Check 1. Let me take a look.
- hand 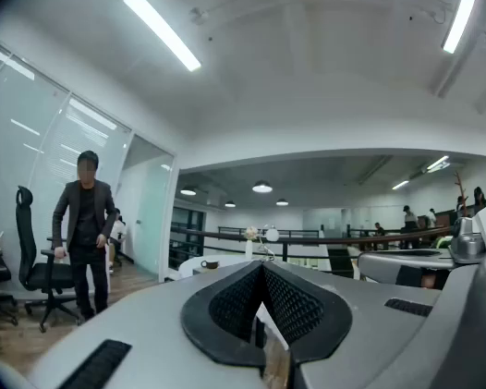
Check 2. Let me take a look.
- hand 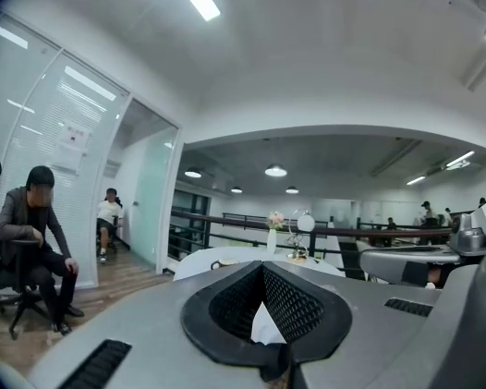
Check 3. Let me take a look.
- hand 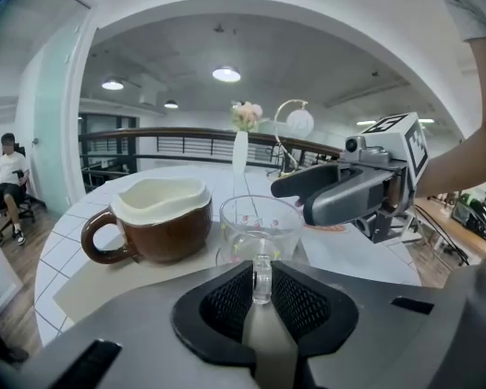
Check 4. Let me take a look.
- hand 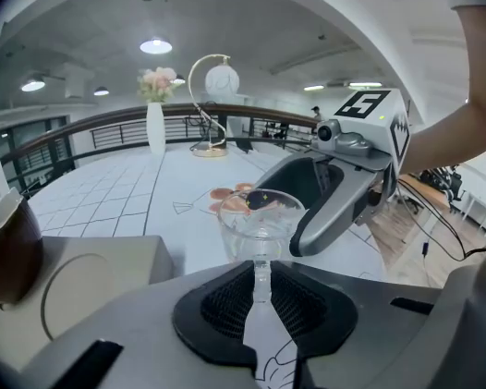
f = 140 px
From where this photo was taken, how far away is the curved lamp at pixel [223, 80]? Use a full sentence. The camera is separated from the curved lamp at pixel [223, 80] by 0.41 metres.
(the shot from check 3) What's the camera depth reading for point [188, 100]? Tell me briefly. The range from the camera to point [188, 100] is 4.65 metres.
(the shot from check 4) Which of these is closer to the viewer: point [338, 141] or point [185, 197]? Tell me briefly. Depth-wise, of point [338, 141] and point [185, 197], the nearer is point [338, 141].
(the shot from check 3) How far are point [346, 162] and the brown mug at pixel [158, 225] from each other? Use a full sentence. Measured point to point, point [346, 162] and the brown mug at pixel [158, 225] are 0.22 metres apart.
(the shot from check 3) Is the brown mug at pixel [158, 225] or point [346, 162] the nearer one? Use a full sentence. In the depth comparison of the brown mug at pixel [158, 225] and point [346, 162], the closer one is the brown mug at pixel [158, 225].
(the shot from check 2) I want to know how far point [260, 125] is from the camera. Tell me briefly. The depth of point [260, 125] is 1.69 metres.
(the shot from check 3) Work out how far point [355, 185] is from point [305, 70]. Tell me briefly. Between point [355, 185] and point [305, 70], the distance is 4.65 metres.
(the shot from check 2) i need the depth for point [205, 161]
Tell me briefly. The camera is separated from point [205, 161] by 5.26 metres.
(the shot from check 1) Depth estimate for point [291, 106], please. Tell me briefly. The camera sees point [291, 106] at a depth of 1.96 metres.
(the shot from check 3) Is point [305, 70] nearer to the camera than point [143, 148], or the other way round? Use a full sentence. From the camera's viewpoint, the closer of point [143, 148] and point [305, 70] is point [305, 70].
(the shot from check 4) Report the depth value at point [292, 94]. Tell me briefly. The camera sees point [292, 94] at a depth of 5.21 metres.
